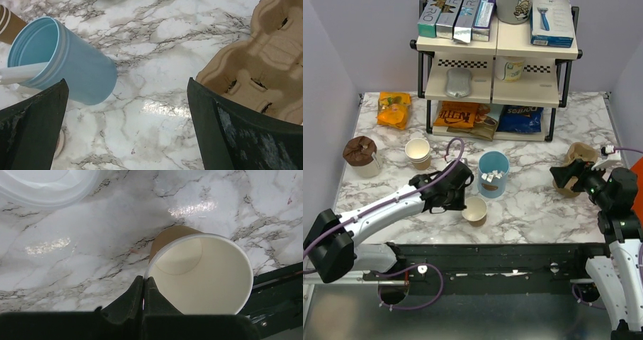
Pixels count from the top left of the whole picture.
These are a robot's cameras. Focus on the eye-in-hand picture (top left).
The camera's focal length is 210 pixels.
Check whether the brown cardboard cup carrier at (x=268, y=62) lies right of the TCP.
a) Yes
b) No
a
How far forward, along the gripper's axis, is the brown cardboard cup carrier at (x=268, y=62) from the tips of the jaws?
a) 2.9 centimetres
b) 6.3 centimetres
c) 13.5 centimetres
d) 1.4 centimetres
b
